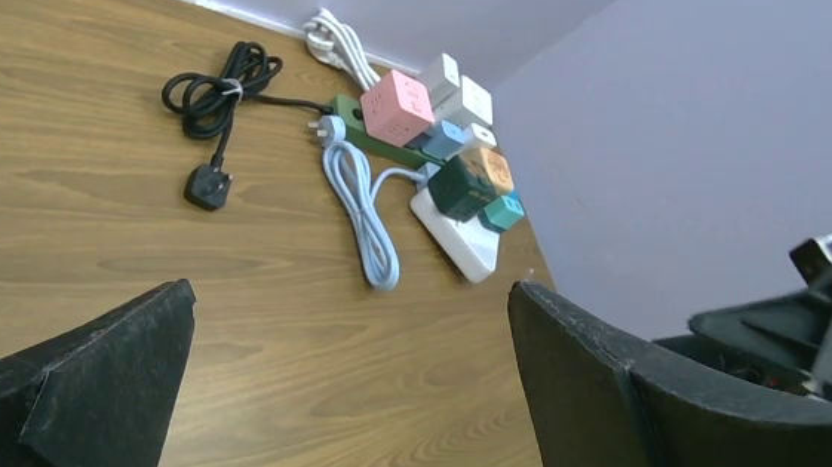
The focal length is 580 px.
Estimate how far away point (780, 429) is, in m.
0.053
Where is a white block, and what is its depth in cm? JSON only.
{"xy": [466, 107], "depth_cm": 76.9}
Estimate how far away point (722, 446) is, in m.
0.061
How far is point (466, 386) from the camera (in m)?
0.670
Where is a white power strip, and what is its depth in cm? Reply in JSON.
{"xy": [469, 245], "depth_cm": 71.8}
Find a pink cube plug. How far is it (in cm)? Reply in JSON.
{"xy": [396, 108], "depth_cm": 66.4}
